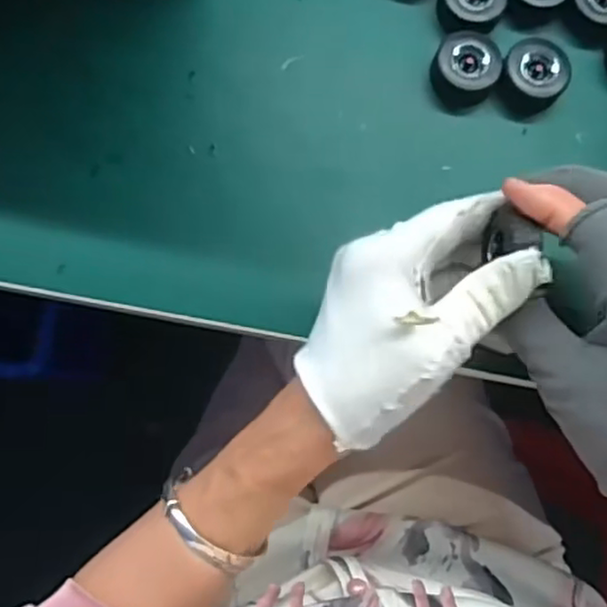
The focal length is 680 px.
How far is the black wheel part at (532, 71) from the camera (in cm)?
39.4
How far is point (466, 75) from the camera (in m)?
0.384
